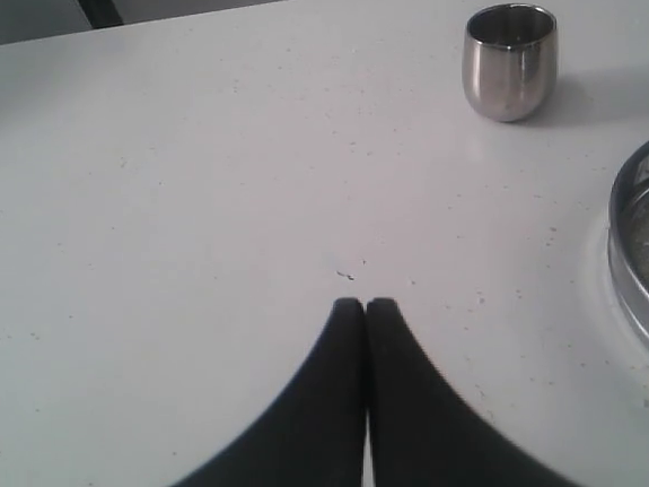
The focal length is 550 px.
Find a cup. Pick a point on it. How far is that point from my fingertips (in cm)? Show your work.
Where the fingertips would meet: at (363, 339), depth ~ 12.0 cm
Cup: at (510, 60), depth ~ 42.0 cm
Ahead = object depth - fingertip depth = 42.0 - 12.0 = 30.0 cm
Right of the fingertips ~ 11.5 cm
Down from the fingertips ~ -13.0 cm
Distance = sqrt(ahead**2 + right**2 + down**2) = sqrt(30.0**2 + 11.5**2 + (-13.0)**2) = 34.7 cm
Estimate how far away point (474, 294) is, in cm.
34.3
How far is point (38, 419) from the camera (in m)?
0.320
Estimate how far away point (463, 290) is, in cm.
34.6
